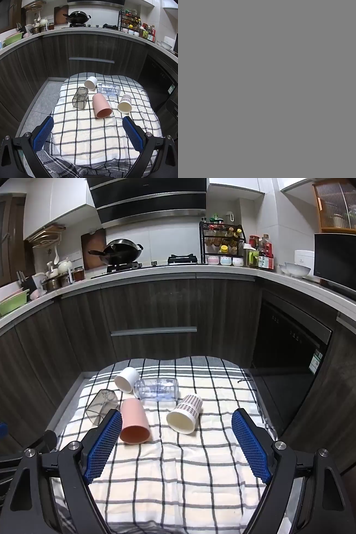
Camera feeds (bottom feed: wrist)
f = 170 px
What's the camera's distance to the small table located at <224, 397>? 485 millimeters.
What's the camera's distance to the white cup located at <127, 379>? 490 millimeters.
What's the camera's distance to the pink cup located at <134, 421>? 344 millimeters.
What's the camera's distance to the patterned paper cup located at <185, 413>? 360 millimeters.
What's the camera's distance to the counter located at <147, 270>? 860 millimeters.
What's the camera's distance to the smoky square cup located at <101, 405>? 392 millimeters.
